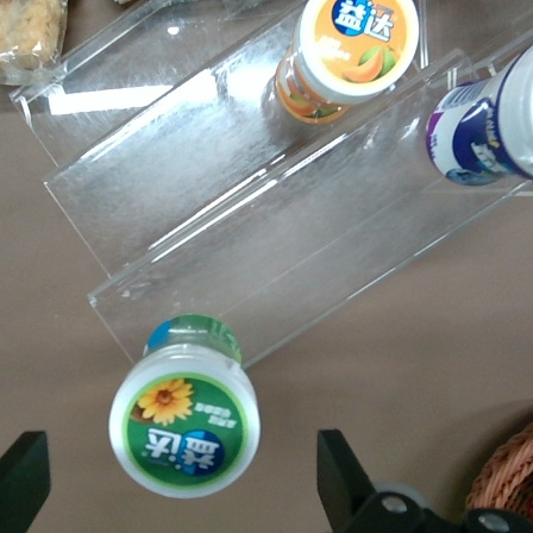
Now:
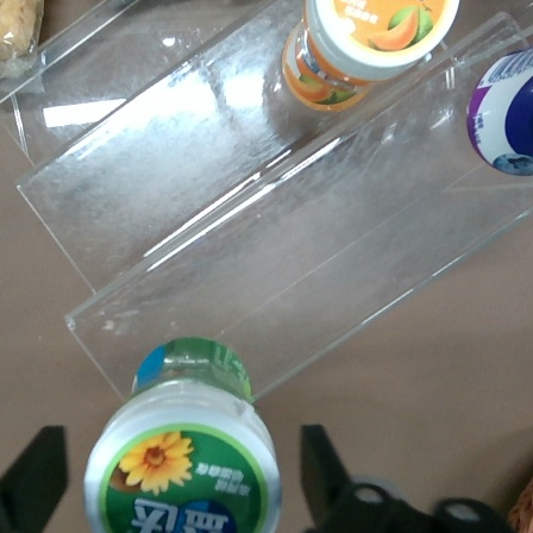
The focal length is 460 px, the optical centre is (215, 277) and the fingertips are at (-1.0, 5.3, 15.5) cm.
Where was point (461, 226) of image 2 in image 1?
[420, 227]
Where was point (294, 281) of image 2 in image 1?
[279, 270]
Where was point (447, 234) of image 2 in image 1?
[408, 233]
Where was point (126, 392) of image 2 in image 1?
[138, 357]
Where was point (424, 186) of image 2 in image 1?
[390, 191]
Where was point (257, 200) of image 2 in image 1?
[250, 201]
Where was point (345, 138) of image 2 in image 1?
[325, 150]
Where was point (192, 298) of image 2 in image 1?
[194, 281]
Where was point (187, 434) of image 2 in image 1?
[189, 381]
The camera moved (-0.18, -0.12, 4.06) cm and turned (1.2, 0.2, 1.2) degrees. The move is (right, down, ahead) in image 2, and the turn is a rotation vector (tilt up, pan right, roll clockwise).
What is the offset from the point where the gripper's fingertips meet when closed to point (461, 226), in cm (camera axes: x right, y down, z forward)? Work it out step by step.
Same point in image 1: (420, 227)
Lens distortion: small
With the camera's turn undone = (420, 227) rotated by (-1.2, -0.2, -1.2) degrees = (417, 233)
Shift in x = 417 - 461 = -44 px
Pixels from centre = 417 - 215 = 202 px
Depth = (focal length · move right - pixels from centre · move ahead) / shift = (460 · (-0.18) - 202 · 4.06) / (-44) = (-82.8 - 820.12) / (-44) = -902.92 / (-44) = 20.5 cm
Right of the camera = (x - centre x) · depth / focal length = (461 - 215) · 20.5 / 460 = 11.0 cm
Down from the camera = (y - centre y) · depth / focal length = (226 - 277) · 20.5 / 460 = -2.3 cm
Offset = (right, down, depth) - fingertips = (11.0, -2.3, 20.5) - (-1.0, 5.3, 15.5) = (12.0, -7.6, 5.0) cm
Is that point where the fingertips would close? no
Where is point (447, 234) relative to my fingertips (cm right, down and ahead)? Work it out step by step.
Same point in image 1: (408, 233)
Lens distortion: small
With the camera's turn undone = (408, 233) rotated by (-1.2, -0.2, -1.2) degrees = (405, 239)
Shift in x = 405 - 447 = -42 px
Pixels from centre = 405 - 215 = 190 px
Depth = (focal length · move right - pixels from centre · move ahead) / shift = (460 · (-0.18) - 190 · 4.06) / (-42) = (-82.8 - 771.4) / (-42) = -854.2 / (-42) = 20.3 cm
Right of the camera = (x - centre x) · depth / focal length = (447 - 215) · 20.3 / 460 = 10.2 cm
Down from the camera = (y - centre y) · depth / focal length = (234 - 277) · 20.3 / 460 = -1.9 cm
Offset = (right, down, depth) - fingertips = (10.2, -1.9, 20.3) - (-1.0, 5.3, 15.5) = (11.2, -7.2, 4.8) cm
Is that point where the fingertips would close? no
